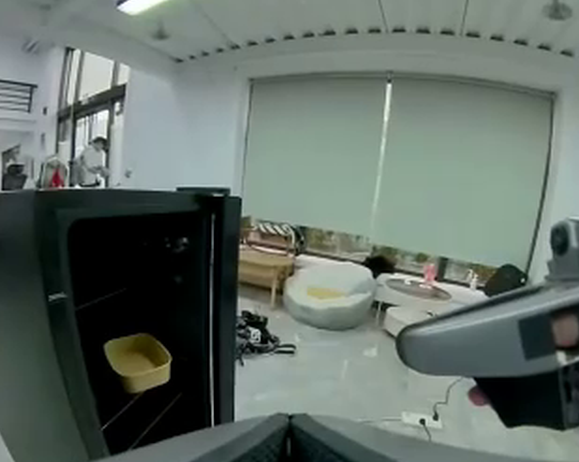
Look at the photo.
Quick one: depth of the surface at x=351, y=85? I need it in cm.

317.3 centimeters

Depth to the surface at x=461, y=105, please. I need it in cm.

275.0 centimeters

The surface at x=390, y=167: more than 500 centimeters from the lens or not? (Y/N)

N

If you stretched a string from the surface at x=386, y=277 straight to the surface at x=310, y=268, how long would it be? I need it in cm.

79.0 centimeters

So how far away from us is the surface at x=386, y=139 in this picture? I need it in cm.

307.1 centimeters

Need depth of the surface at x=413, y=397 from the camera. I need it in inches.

57.5 inches

